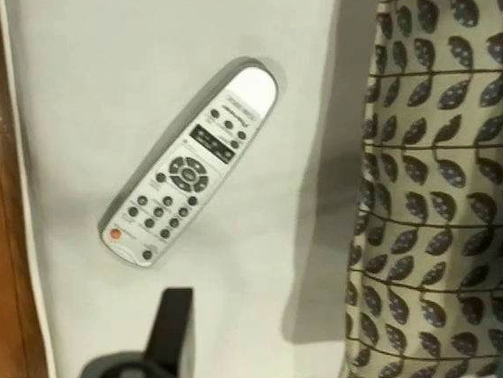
Input: Which image direction, right or left, takes a centred tool away from the remote?
Output: right
Input: Does hugging the right side of the frame give more or less clearance from the remote than hugging the left side?
Output: more
